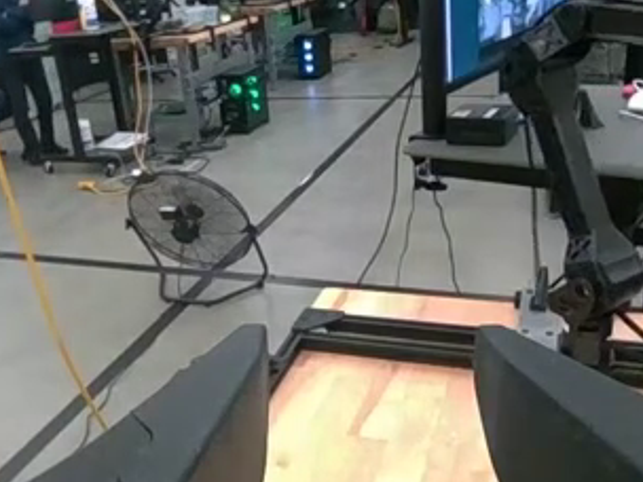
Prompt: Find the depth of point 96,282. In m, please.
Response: 3.112 m

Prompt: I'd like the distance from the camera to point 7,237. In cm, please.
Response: 366.1 cm

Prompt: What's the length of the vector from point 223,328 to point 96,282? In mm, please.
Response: 799 mm

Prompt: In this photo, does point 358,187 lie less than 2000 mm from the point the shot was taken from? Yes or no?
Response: no

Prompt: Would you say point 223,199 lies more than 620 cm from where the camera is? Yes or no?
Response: no

